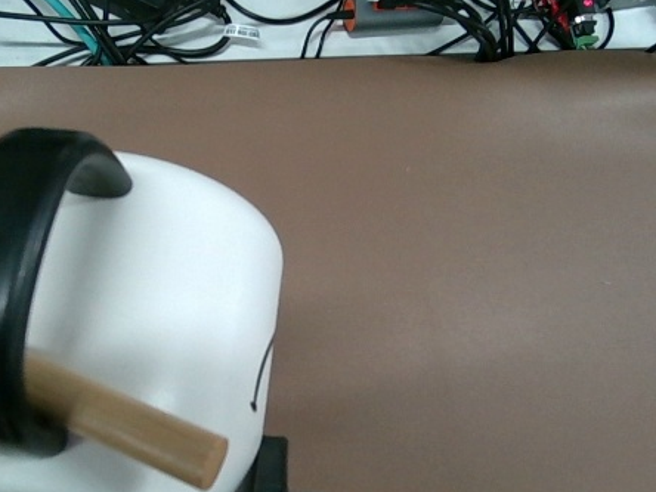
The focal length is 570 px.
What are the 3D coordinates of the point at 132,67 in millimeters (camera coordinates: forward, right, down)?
(481, -167, -152)

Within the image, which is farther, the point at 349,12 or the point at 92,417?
the point at 349,12

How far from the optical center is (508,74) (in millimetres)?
586

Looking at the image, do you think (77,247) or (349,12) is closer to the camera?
(77,247)

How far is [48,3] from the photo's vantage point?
18.76 inches

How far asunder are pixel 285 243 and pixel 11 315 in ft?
1.293

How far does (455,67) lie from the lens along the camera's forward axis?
571 millimetres

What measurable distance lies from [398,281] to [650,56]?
396 mm

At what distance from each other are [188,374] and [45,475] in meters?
0.035

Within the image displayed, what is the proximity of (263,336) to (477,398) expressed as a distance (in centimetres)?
37.4

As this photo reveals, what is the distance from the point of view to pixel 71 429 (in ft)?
0.327

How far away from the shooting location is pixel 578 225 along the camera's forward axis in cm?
55.8

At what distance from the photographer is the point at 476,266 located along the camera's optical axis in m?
0.516

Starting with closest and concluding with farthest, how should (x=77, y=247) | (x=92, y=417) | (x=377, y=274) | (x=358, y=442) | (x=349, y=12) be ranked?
(x=92, y=417) < (x=77, y=247) < (x=358, y=442) < (x=377, y=274) < (x=349, y=12)

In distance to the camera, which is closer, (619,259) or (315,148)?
(315,148)

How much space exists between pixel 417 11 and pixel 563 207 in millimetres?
229

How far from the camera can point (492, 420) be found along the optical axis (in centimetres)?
47.9

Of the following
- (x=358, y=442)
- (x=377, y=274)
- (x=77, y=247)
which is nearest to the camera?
(x=77, y=247)

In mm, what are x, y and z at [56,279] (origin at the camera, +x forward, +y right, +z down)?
(122, -60, 7)

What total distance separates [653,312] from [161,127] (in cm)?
47.7

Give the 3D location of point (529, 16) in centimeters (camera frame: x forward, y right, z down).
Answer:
(61.5, 20.6, -23.5)

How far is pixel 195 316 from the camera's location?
0.421ft

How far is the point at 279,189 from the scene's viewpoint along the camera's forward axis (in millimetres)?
486
